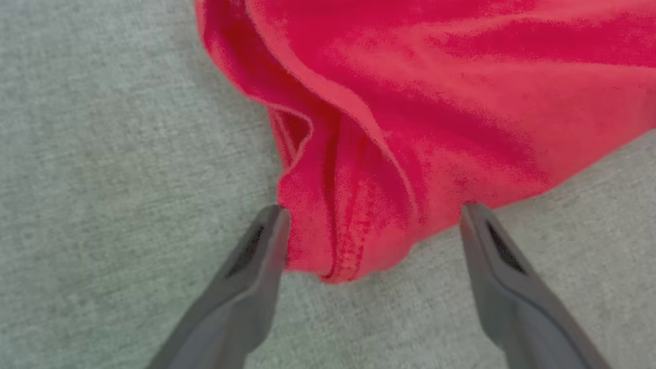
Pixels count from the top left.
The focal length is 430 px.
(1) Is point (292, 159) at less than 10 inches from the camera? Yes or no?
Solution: yes
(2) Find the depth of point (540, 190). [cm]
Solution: Roughly 14.0 centimetres from the viewpoint.
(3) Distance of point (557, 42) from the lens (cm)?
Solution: Approximately 14.9 centimetres.
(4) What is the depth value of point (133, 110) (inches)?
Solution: Depth: 4.7 inches.
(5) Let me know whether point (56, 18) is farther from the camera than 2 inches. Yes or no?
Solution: yes
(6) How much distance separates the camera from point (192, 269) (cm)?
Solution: It's roughly 11.4 centimetres from the lens.
